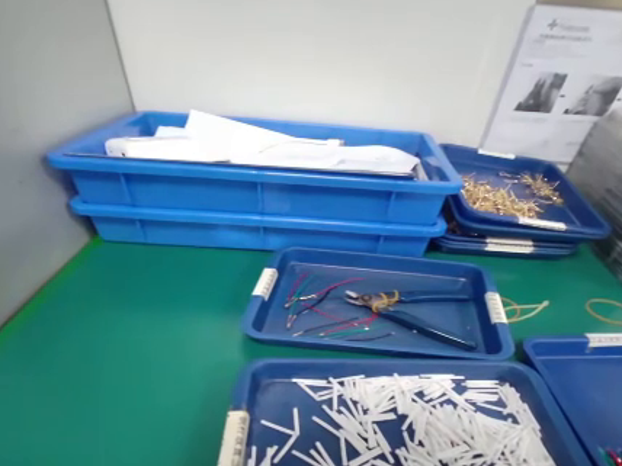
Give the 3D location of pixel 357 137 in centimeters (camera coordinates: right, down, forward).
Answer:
(6.3, -16.3, 64.3)

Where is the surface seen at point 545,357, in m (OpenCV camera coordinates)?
(0.188, 0.132, 0.339)

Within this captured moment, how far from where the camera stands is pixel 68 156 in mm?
435

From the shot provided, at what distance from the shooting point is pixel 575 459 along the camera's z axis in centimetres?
24.4

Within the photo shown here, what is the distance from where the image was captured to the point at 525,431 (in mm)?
274

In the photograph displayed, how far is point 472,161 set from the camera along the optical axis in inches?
23.70

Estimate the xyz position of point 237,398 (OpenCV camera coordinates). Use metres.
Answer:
(-0.048, 0.143, 0.282)

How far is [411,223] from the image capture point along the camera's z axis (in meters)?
0.455

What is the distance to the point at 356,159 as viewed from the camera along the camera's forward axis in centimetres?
56.7

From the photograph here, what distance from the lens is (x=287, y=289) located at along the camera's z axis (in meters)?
0.441

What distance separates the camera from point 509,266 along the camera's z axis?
0.520 meters

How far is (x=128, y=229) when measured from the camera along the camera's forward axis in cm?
48.7

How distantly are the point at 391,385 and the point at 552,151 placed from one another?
0.506m
